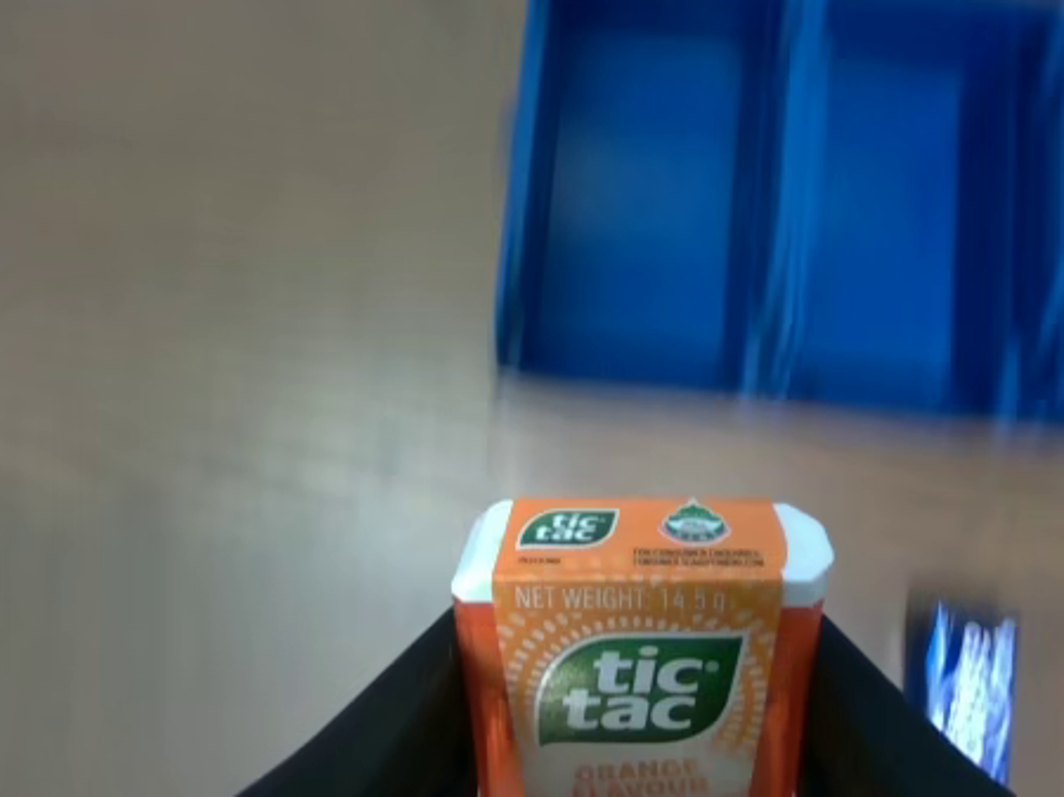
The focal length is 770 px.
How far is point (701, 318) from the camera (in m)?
0.325
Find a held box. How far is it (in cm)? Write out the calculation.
Pixel: (644, 632)
Endpoints: (464, 646), (816, 646)
Apparent span = 816 - 464 = 352 px
Physical span: about 3.3 cm
Depth = focal length * physical span / apparent span = 770 * 3.3 / 352 = 7.2 cm
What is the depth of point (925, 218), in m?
0.336
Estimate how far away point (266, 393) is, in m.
0.316
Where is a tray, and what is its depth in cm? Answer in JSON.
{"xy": [920, 228], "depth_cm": 33.6}
